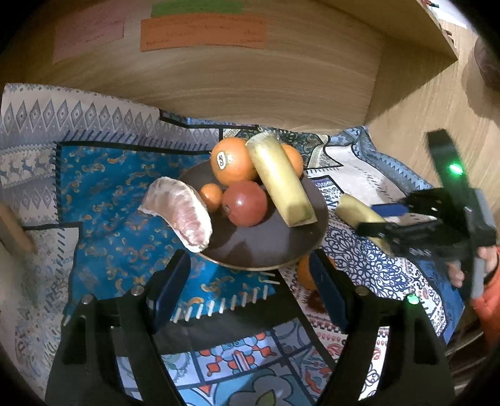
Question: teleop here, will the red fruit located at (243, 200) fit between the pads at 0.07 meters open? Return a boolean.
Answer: true

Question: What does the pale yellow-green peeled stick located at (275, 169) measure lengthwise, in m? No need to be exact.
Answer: 0.11

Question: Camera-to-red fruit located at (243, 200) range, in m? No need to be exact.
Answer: 0.19

